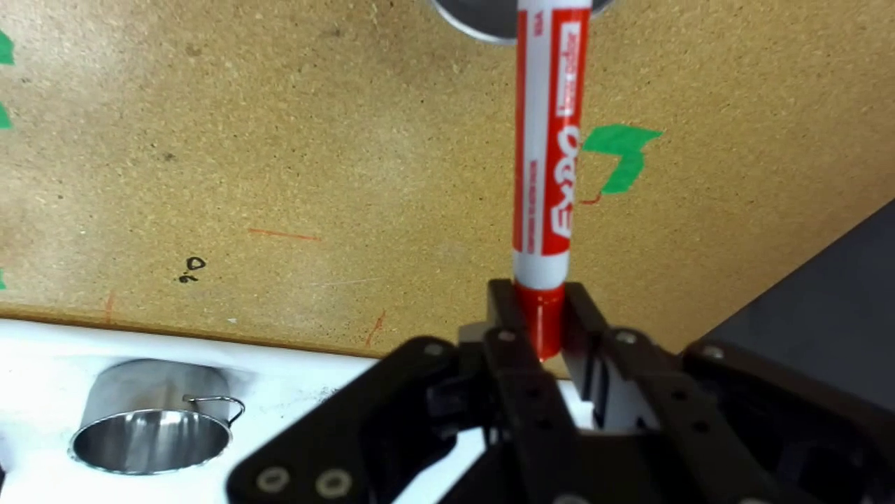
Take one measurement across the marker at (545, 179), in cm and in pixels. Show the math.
Actual span ≈ 1.6 cm
Opposite edges: (515, 178), (574, 180)
Apparent span = √((574 − 515)² + (180 − 178)²) = 59 px
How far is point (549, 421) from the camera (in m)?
0.090
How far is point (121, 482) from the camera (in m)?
0.575
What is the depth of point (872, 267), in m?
0.563
